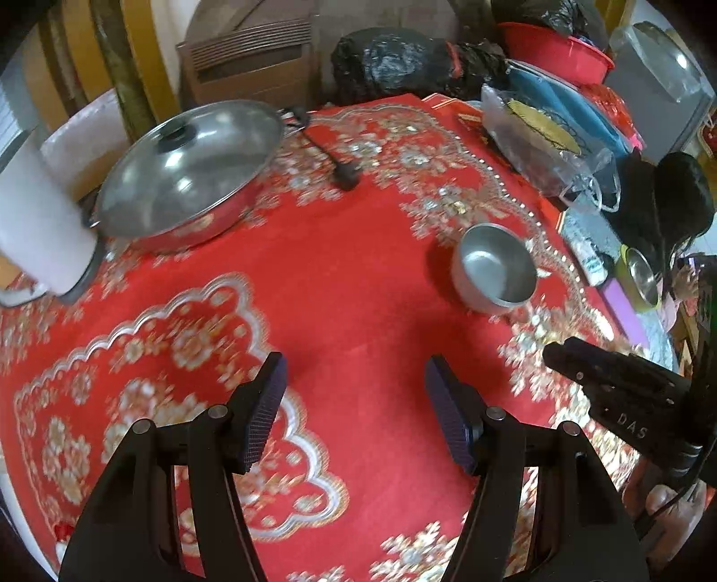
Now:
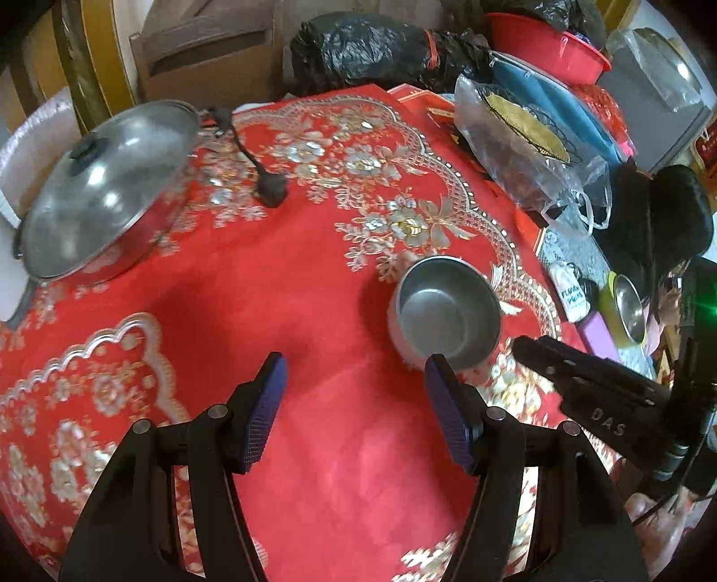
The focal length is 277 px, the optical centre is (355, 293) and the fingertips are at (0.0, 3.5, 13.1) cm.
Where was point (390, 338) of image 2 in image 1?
[452, 290]
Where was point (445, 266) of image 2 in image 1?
[492, 230]
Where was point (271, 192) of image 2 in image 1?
[347, 178]
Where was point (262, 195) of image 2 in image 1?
[339, 181]
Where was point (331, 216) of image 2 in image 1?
[395, 199]
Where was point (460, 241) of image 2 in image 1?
[497, 220]
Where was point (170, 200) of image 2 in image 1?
[260, 181]
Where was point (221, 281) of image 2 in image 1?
[308, 247]
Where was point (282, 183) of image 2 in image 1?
[353, 172]
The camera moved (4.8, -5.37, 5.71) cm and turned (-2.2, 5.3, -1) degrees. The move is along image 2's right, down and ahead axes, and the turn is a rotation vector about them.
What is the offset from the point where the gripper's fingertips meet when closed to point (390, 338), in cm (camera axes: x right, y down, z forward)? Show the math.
Match in image 1: (452, 290)
Lens distortion: small
Without the rotation = (452, 290) rotated by (2.2, -5.3, 1) degrees = (424, 281)
Shift in y = 281 - 338 = -57 px
Pixels from centre = 281 - 293 = -12 px
Depth = (focal length * move down - pixels from centre * move ahead) / shift = (277 * (-5.37) - (-12) * 5.71) / (-57) = (-1487.49 - (-68.52)) / (-57) = -1418.97 / (-57) = 24.9 cm
Right of the camera = (x - centre x) * depth / focal length = (390 - 355) * 24.9 / 277 = 3.1 cm
Down from the camera = (y - centre y) * depth / focal length = (338 - 293) * 24.9 / 277 = 4.0 cm
From the fingertips = (right, down, depth) - fingertips = (3.1, 4.0, 24.9) - (0.0, 3.5, 13.1) = (3.1, 0.5, 11.8) cm
Between the fingers? no
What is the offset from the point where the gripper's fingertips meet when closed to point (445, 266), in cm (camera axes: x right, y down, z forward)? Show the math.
Match in image 1: (492, 230)
Lens distortion: too large to triangulate
Depth: about 23.9 cm
Right of the camera: about 8.1 cm
Down from the camera: about -2.4 cm
From the fingertips = (right, down, depth) - fingertips = (8.1, -2.4, 23.9) - (0.0, 3.5, 13.1) = (8.1, -5.9, 10.8) cm
Between the fingers? no
